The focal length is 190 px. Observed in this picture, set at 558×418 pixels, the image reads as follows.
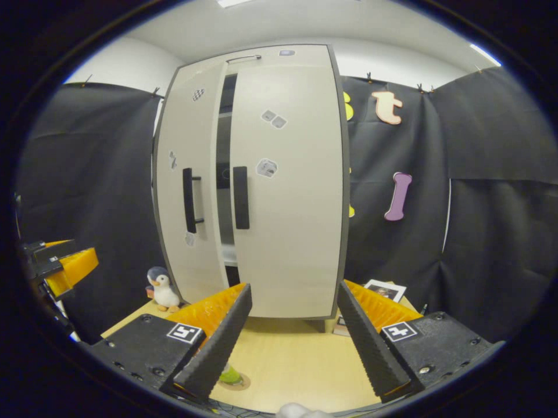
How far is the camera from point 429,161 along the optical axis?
735 millimetres

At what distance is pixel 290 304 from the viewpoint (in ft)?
1.379

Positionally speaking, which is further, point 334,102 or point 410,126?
point 410,126

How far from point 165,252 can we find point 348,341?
25.33 inches

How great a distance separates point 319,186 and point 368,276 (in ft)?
2.820

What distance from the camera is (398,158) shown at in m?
0.799

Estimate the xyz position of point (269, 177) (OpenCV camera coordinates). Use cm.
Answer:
(-1.8, -7.0, 36.1)

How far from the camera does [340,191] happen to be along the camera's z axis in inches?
14.72

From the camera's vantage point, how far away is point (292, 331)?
512 mm

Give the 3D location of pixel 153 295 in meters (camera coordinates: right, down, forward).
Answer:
(-0.559, 0.422, 0.587)

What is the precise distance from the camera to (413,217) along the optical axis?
31.86 inches

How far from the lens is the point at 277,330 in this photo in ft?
1.725

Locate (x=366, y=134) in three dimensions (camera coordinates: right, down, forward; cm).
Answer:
(45.9, -45.8, 83.7)

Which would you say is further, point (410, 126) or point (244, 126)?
point (410, 126)

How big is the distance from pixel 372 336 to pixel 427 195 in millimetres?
1043

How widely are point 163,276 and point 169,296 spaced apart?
0.099 meters

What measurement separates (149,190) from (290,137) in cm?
93.2

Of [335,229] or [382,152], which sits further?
[382,152]

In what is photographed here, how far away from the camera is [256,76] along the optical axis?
32.7 cm

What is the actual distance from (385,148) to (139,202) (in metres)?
1.374

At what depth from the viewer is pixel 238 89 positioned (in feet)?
1.098
